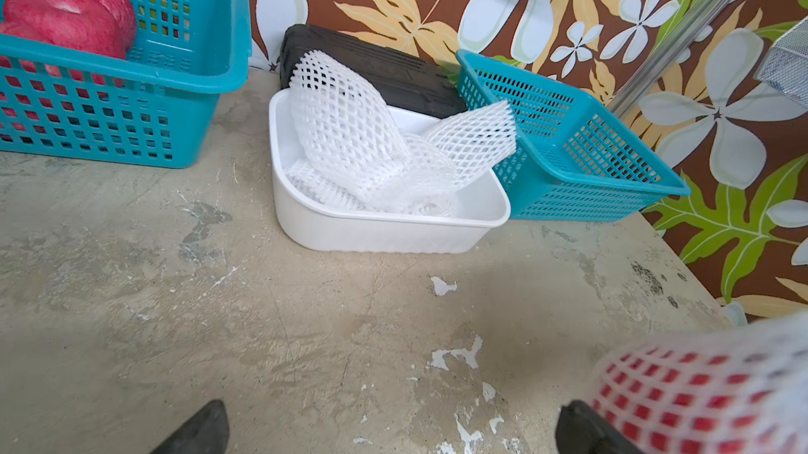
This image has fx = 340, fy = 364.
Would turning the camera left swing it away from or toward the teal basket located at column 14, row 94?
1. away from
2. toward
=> 2. toward
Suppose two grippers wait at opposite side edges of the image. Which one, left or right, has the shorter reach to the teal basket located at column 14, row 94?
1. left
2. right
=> 1. left
